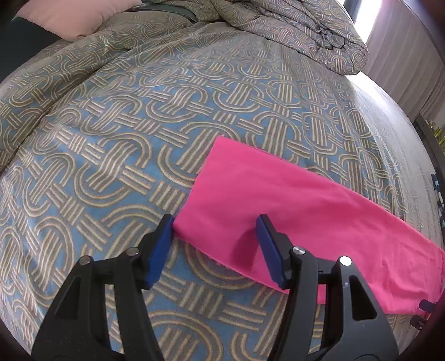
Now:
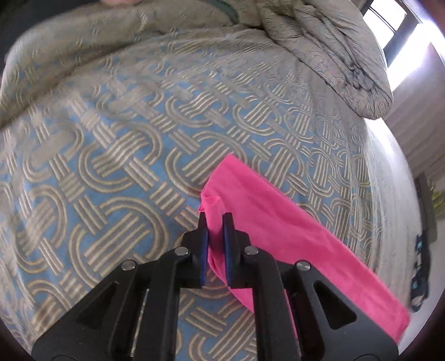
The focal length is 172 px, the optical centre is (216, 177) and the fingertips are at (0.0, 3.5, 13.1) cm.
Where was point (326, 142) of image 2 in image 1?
[315, 104]
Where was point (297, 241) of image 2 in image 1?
[315, 203]
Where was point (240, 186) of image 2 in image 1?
[239, 165]
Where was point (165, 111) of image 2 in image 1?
[147, 116]
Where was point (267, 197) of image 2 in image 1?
[271, 168]
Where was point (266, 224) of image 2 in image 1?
[278, 195]
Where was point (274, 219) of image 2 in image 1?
[285, 188]
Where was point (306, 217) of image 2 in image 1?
[318, 178]
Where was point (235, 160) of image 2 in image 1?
[228, 141]
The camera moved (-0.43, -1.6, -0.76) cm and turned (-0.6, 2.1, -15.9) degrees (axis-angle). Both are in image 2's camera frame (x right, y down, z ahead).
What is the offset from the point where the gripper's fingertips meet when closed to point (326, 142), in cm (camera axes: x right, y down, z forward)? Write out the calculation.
Same point in image 1: (315, 104)
Lens distortion: too large to triangulate
Depth ≈ 24.9 cm
Right of the camera ≈ 19.3 cm
Down from the camera ≈ -6.1 cm
Offset = (right, down, depth) - fingertips = (19.3, -6.1, 24.9) - (0.0, 3.5, 13.1) = (19.3, -9.6, 11.8) cm
If I closed now, would that point be between the fingertips? no
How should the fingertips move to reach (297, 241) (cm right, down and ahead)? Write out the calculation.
Same point in image 1: (315, 203)
Lens distortion: too large to triangulate
Depth ≈ 14.2 cm
Right of the camera ≈ 7.7 cm
Down from the camera ≈ 6.1 cm
Offset = (right, down, depth) - fingertips = (7.7, 6.1, 14.2) - (0.0, 3.5, 13.1) = (7.7, 2.6, 1.1) cm
If I closed now, would that point be between the fingertips? no
